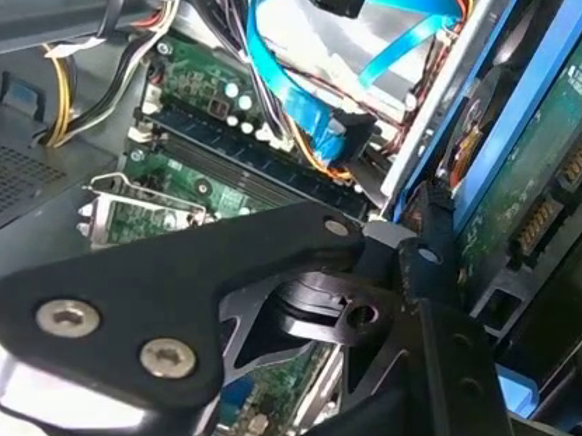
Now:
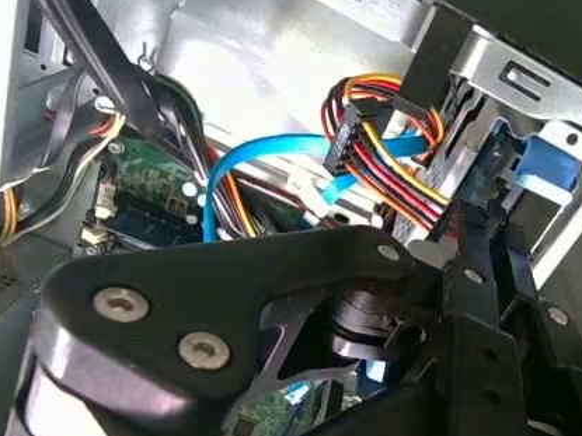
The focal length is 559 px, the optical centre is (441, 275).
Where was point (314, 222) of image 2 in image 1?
[349, 110]
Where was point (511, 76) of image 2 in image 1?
out of view
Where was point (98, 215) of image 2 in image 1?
[145, 111]
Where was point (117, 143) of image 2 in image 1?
[166, 43]
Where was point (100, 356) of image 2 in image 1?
moved
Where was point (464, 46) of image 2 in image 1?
out of view
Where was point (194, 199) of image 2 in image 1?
[235, 100]
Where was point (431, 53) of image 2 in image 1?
out of view
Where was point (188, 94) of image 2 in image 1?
out of view
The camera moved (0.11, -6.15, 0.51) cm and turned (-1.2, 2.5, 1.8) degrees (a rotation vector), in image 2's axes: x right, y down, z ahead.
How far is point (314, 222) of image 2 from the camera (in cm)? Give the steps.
Match in image 1: (349, 110)
Lens distortion: small
Corrected for the turn = (349, 110) rotated by (1.2, -2.5, -1.8) degrees = (318, 99)
Shift in y = 99 - 222 = -123 px
Pixels from centre = 99 - 275 = -176 px
Depth = (focal length * move down - pixels from centre * move ahead) / shift = (559 * (-6.15) - (-176) * 0.51) / (-123) = (-3437.85 - (-89.76)) / (-123) = -3348.09 / (-123) = 27.2 cm
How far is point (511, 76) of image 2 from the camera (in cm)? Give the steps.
Match in image 1: out of view, so can't triangulate
Depth by eye ~ 13.1 cm
